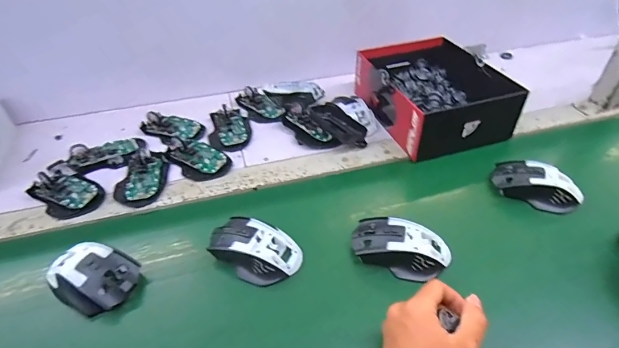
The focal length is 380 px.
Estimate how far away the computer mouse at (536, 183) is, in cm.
52.8
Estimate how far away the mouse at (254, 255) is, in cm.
46.0
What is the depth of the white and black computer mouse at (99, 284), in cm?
43.5
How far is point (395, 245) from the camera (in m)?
0.436
